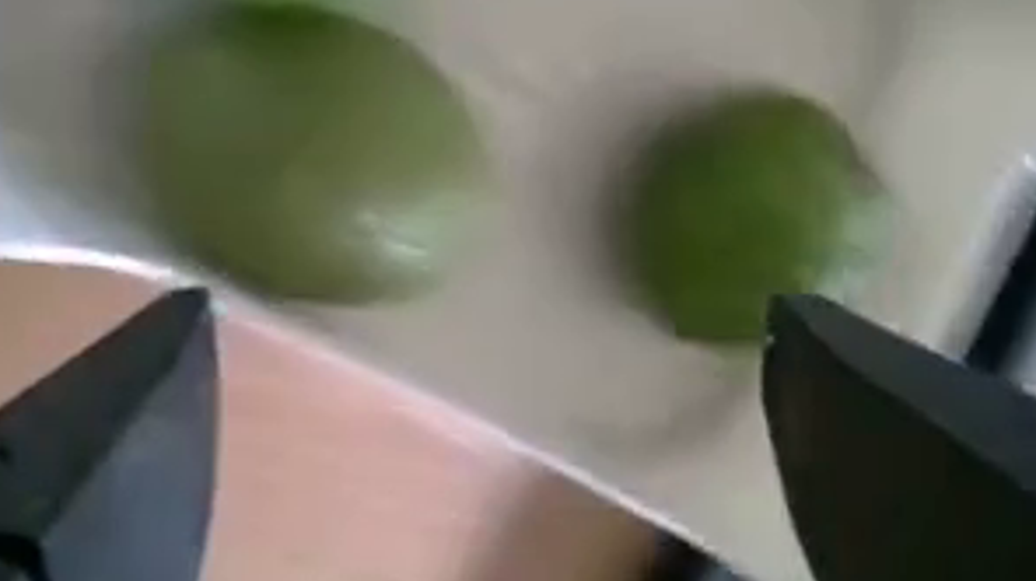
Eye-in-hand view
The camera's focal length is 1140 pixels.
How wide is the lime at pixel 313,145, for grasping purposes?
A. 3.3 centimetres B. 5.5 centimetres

B. 5.5 centimetres

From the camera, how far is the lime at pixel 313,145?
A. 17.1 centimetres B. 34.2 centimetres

A. 17.1 centimetres

